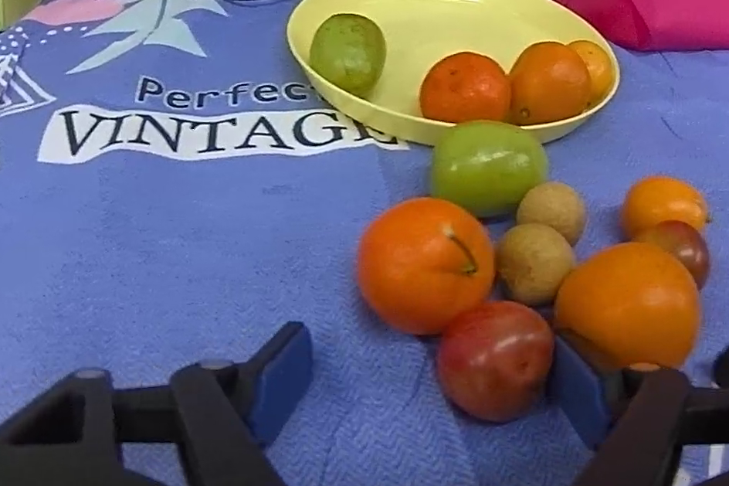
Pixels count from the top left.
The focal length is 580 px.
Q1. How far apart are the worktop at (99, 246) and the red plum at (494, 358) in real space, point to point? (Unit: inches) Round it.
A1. 6

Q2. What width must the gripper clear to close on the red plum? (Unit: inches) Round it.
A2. 1

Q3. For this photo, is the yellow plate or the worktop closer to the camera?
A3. worktop

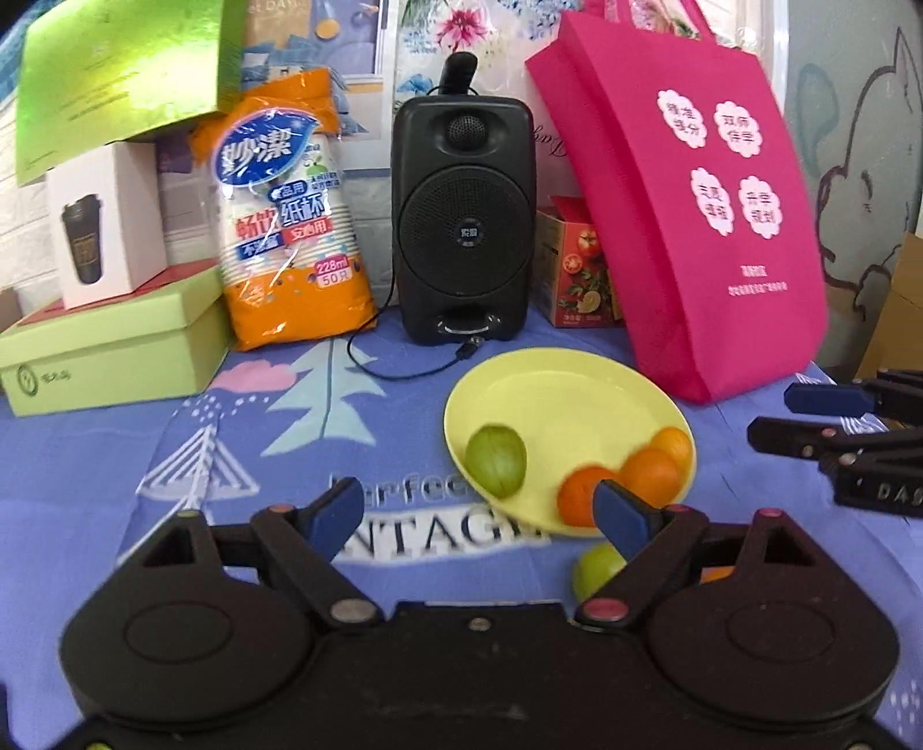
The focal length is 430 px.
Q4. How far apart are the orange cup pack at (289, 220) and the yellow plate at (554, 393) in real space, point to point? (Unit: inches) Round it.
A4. 11

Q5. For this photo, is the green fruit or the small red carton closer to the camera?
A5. green fruit

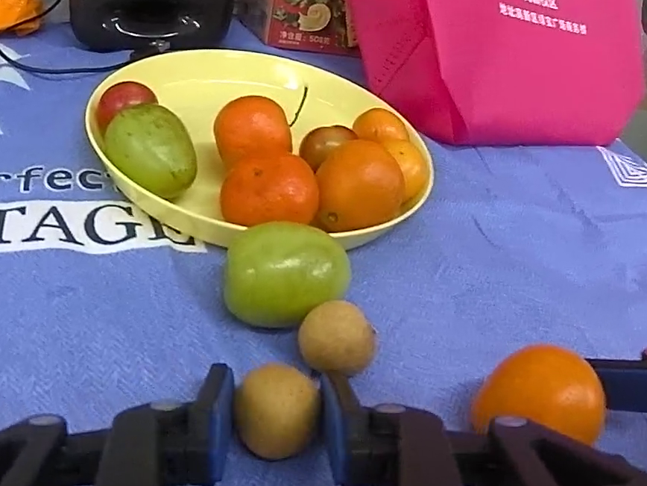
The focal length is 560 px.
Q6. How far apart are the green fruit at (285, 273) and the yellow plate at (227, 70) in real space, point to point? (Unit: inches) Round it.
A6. 8

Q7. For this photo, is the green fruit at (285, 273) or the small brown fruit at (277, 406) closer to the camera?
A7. small brown fruit

